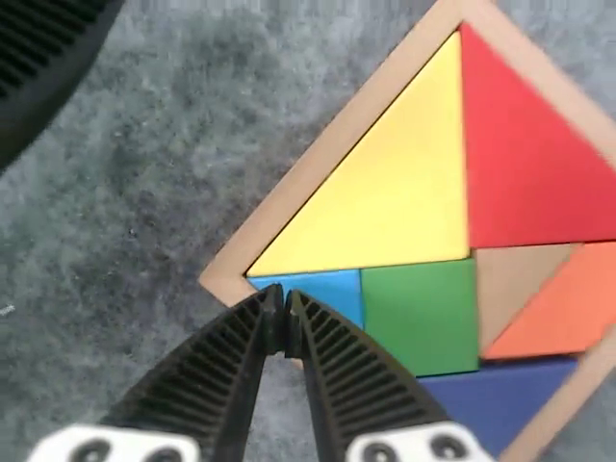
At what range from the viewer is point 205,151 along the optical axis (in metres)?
0.142

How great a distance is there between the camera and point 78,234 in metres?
0.141

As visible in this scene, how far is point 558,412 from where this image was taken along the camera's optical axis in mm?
144

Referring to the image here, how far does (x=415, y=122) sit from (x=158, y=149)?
8.2 cm

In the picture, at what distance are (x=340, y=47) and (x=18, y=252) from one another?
122 mm

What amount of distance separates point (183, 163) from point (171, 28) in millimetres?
43

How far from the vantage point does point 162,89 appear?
14.0 cm

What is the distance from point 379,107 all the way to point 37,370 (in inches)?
5.47

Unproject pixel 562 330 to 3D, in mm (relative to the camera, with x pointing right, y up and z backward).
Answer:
(84, -34, -142)

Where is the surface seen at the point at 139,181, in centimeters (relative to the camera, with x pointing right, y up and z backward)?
(-5.3, 1.5, -14.1)

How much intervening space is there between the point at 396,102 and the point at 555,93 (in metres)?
0.050

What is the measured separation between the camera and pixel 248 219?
5.37 inches

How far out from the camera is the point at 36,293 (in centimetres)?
14.1

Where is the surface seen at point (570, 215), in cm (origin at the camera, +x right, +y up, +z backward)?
(8.5, 0.4, -13.9)

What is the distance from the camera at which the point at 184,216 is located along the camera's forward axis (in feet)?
0.467

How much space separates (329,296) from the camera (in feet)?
0.455

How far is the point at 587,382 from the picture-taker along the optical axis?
14.4cm

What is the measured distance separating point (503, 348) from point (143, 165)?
13.0cm
